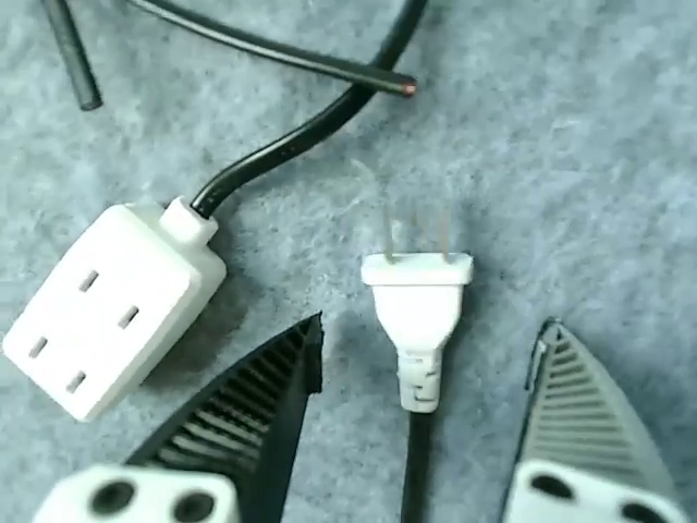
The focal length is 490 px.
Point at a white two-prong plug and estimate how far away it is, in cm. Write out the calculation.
Position in the image: (417, 286)
Edges: (417, 253), (417, 412)
Apparent size = 412 − 253 = 159 px
Physical size ≈ 4.1 cm
Depth = focal length × physical size ÷ apparent size = 490 × 4.1 ÷ 159 = 12.6 cm
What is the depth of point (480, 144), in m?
0.114
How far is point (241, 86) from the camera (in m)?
0.119
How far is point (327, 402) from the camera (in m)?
0.136
